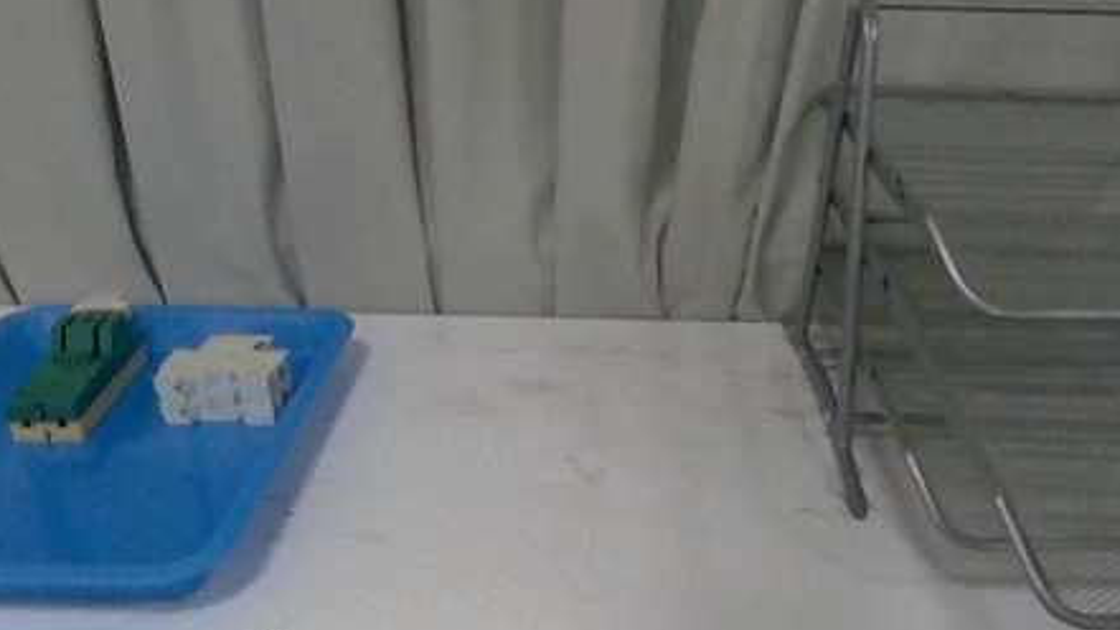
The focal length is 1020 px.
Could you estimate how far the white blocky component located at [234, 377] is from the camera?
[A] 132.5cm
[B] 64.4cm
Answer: [B]
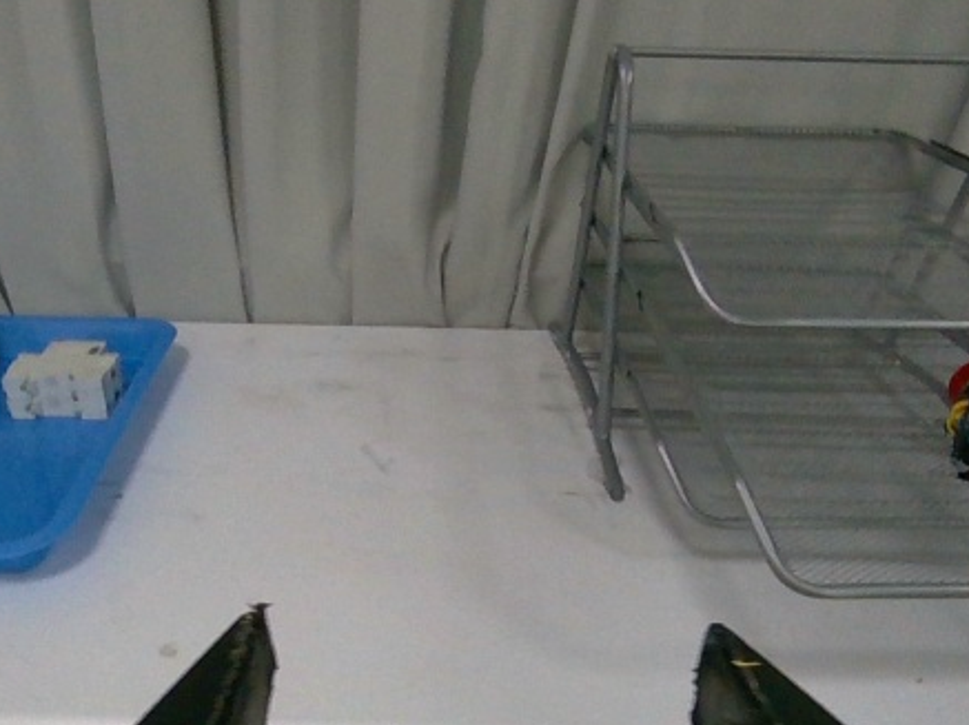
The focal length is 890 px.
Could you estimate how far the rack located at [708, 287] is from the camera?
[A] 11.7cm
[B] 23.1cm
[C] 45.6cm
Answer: [C]
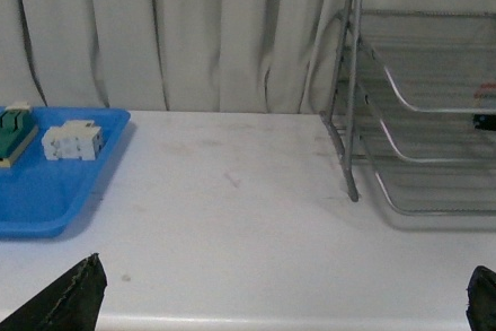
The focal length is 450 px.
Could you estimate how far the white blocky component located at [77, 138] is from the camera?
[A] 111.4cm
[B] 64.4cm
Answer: [B]
